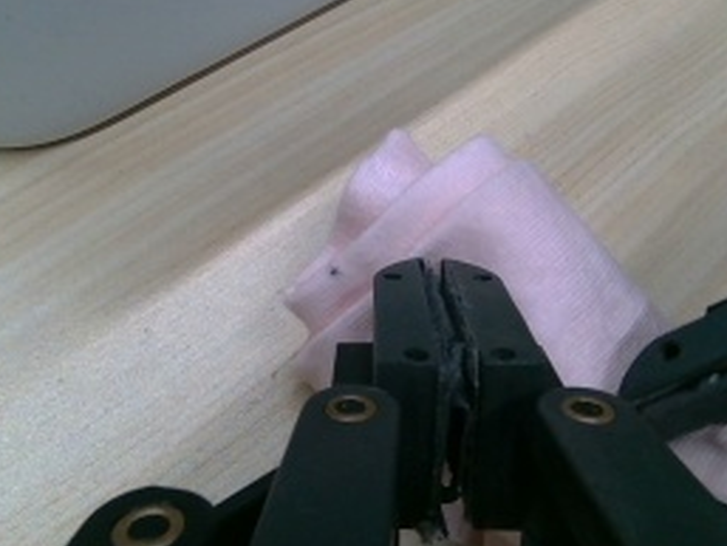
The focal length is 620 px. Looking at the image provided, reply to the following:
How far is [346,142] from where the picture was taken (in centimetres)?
15.2

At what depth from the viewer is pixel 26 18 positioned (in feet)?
0.360

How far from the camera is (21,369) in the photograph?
0.384 ft

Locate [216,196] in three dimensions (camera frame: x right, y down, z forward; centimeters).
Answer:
(-3.3, -1.7, 14.1)

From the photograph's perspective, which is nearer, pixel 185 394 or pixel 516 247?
pixel 516 247

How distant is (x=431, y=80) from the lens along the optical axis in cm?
16.6

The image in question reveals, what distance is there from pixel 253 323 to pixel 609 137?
108 millimetres

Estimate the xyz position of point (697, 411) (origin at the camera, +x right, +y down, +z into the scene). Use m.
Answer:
(0.051, 0.021, 0.092)

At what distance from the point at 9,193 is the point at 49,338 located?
36 millimetres

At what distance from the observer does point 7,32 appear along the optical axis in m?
0.110

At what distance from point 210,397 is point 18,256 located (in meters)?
0.051

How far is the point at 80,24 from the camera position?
0.118m

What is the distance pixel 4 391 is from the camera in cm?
11.5

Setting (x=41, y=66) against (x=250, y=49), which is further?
(x=250, y=49)

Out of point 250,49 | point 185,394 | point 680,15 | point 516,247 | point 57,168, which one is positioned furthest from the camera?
point 680,15

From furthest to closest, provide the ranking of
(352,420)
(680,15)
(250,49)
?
1. (680,15)
2. (250,49)
3. (352,420)

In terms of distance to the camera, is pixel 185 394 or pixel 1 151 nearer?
pixel 185 394

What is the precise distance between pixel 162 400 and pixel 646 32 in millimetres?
175

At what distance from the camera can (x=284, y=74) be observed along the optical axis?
6.32 inches

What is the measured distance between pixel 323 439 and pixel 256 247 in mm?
79

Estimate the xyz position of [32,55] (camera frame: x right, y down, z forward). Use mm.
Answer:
(-62, -41, 117)

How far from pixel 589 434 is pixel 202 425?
77mm

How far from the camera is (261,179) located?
0.144m
